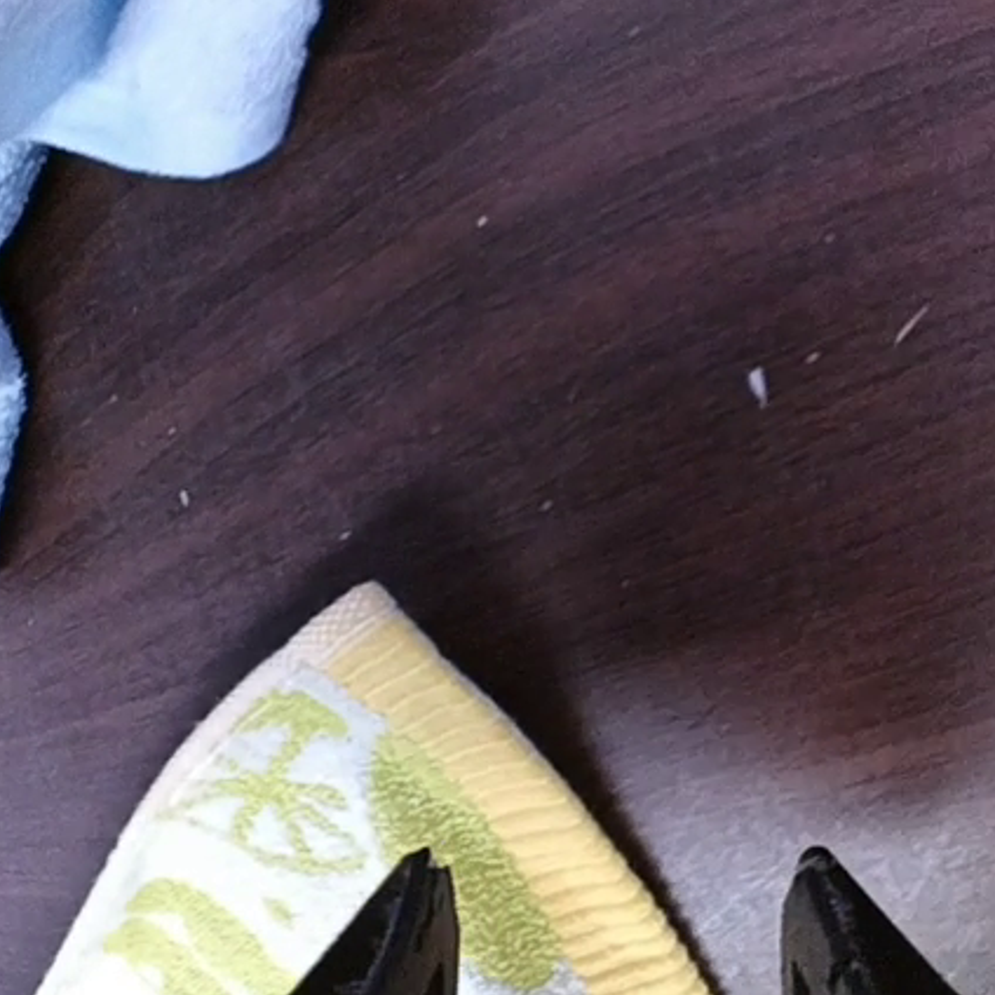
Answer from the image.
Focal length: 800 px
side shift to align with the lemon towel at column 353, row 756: Left: 1.5 inches
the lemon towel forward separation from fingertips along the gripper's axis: 0.8 inches
